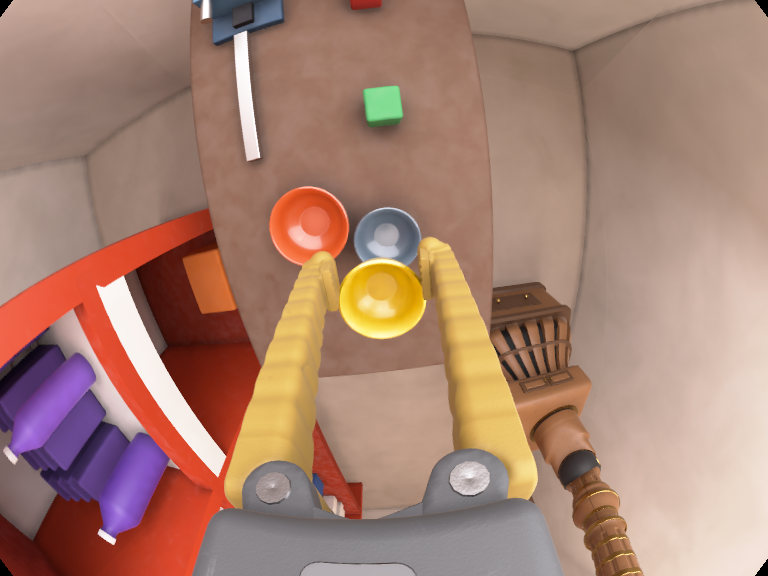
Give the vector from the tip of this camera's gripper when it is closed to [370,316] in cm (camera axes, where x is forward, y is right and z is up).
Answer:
(3.8, -0.8, -4.3)

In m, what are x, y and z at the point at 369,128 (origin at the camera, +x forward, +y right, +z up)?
(0.387, -0.022, 0.245)

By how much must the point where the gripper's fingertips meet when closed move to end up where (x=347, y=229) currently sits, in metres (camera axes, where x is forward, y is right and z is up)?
(0.163, -0.047, 0.068)

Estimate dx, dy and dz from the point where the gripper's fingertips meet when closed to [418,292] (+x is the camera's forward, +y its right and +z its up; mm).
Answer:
(13, 35, -19)

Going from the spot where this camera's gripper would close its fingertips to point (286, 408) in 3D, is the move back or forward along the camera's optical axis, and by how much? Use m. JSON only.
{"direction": "back", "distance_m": 0.150}

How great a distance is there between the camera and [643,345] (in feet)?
2.871

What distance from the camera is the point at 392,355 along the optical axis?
555 mm

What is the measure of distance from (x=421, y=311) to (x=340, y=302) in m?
0.070

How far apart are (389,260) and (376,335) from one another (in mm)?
72

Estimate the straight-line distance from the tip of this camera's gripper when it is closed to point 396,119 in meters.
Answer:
0.239

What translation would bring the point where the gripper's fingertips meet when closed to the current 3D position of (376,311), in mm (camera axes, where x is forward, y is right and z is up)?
(41, -2, -38)

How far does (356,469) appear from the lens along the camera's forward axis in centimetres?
203.6

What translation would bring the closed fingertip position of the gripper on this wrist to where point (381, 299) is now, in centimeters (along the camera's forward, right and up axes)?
(4.2, 0.3, -2.7)

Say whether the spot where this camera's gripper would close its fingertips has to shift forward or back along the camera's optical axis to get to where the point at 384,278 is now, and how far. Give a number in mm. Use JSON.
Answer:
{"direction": "forward", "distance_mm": 33}

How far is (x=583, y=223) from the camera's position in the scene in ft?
4.090

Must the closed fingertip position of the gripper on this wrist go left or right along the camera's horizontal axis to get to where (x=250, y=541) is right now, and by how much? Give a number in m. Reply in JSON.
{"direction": "left", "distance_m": 0.019}

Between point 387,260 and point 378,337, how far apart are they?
73 millimetres

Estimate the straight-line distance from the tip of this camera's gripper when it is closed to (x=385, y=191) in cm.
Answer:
23.8

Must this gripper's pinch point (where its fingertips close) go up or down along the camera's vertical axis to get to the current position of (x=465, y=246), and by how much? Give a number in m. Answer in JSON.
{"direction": "up", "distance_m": 0.056}

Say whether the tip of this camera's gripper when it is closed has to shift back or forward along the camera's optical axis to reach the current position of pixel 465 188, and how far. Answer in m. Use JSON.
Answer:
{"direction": "forward", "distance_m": 0.195}
